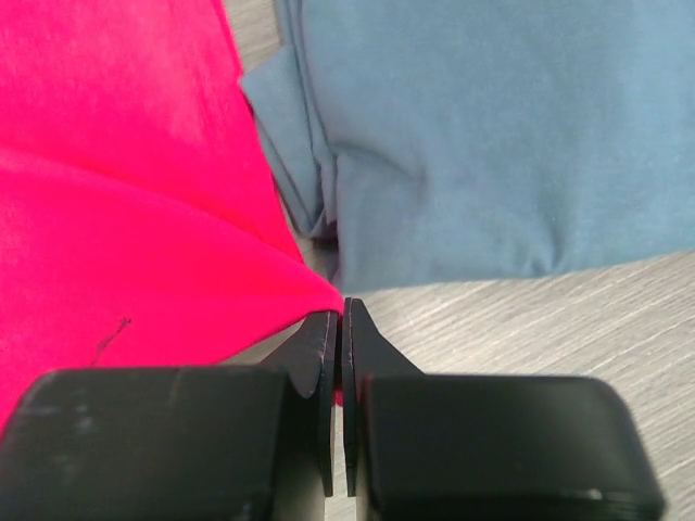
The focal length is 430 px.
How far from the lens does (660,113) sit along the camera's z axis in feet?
0.637

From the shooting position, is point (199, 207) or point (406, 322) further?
point (406, 322)

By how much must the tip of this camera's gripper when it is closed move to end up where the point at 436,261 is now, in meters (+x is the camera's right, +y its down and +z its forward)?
(0.040, -0.018, 0.034)

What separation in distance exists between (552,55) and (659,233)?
96 millimetres

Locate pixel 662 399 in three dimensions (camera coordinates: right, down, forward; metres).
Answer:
(0.169, 0.075, 0.226)

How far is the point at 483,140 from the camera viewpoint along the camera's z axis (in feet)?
0.629

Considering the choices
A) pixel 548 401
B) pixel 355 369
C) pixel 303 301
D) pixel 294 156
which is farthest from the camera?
pixel 294 156

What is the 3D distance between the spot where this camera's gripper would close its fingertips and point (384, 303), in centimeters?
6.4

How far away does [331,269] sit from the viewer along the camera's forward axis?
207mm

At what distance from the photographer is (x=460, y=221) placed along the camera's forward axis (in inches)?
7.12

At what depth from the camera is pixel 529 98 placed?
193mm

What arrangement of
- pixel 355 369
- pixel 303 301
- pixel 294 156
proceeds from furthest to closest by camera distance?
pixel 294 156 > pixel 303 301 > pixel 355 369

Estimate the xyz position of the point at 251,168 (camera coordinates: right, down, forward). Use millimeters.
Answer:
(-45, -42, 194)

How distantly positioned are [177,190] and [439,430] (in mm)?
180

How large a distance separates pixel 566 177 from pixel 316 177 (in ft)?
0.370

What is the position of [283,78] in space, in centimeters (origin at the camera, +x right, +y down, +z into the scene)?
(-3.1, -8.5, 19.9)

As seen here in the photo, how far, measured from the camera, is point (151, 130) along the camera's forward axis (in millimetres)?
186

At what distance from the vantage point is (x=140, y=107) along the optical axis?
18.6cm

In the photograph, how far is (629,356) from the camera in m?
0.225

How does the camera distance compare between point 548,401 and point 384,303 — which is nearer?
point 548,401

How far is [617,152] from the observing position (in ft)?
0.621

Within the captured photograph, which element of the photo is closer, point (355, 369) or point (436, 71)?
point (355, 369)

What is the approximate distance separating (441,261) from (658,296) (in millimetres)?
137

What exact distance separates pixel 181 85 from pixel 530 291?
0.646ft

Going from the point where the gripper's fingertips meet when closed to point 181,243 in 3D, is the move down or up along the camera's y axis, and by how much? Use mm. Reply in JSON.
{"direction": "up", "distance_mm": 25}

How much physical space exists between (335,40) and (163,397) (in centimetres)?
19.0

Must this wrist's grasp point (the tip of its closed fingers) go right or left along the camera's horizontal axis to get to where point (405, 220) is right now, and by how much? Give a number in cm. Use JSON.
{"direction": "right", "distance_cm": 2.6}
